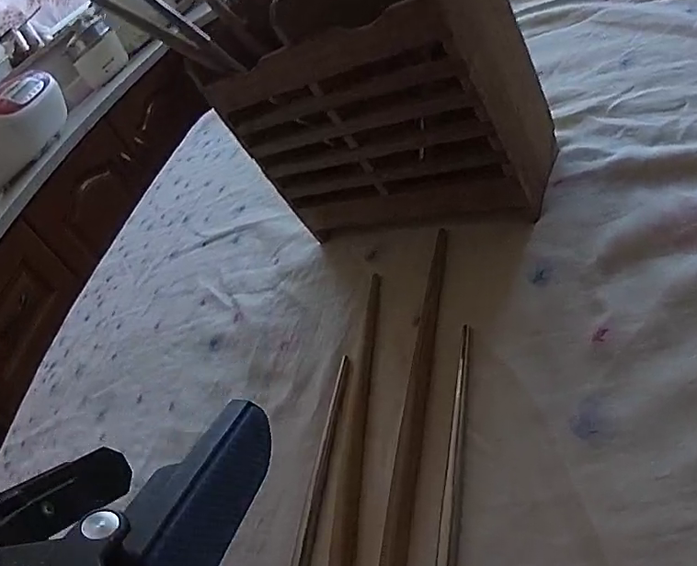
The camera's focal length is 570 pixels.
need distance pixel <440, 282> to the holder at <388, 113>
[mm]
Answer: About 79 millimeters
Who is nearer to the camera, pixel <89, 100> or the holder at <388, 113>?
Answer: The holder at <388, 113>
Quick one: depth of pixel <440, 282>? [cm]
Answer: About 25.4 centimeters
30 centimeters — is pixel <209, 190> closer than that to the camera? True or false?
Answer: False
